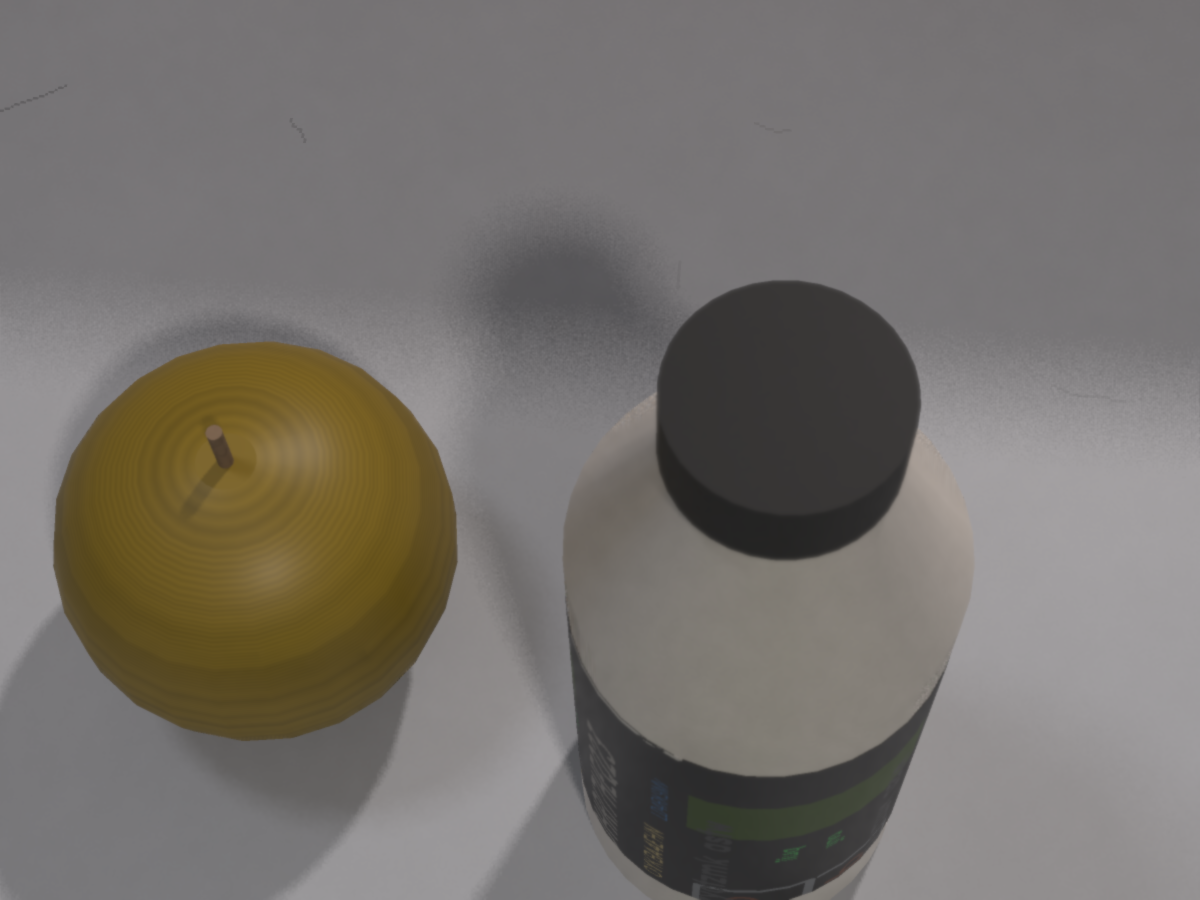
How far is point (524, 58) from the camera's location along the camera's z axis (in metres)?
0.438

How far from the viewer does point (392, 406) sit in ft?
1.152

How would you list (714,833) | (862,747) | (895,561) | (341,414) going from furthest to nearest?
(341,414)
(714,833)
(862,747)
(895,561)

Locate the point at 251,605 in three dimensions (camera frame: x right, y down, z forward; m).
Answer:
(-0.053, 0.024, 0.327)

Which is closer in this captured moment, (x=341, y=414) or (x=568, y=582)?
(x=568, y=582)

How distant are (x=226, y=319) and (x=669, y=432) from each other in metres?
0.192

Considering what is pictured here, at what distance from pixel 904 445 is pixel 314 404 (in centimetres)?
12.8

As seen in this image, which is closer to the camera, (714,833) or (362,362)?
(714,833)

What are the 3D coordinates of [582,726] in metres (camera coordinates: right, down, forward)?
(-0.003, 0.042, 0.322)

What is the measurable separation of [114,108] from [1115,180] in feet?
0.663

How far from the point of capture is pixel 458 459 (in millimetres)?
399

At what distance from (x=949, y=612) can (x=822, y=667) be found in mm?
21

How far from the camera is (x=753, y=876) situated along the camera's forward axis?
1.082 ft

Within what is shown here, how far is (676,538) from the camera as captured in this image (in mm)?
257

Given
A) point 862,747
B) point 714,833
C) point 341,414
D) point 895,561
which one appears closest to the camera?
point 895,561

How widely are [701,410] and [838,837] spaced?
0.105 m

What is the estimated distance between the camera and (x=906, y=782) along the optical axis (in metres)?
0.370

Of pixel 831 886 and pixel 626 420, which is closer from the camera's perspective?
pixel 626 420

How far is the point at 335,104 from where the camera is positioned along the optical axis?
43.4 centimetres

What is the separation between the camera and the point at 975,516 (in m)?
0.392

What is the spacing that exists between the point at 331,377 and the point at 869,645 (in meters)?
0.119

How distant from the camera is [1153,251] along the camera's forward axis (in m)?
0.416

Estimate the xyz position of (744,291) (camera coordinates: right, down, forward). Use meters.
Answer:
(0.017, -0.018, 0.248)
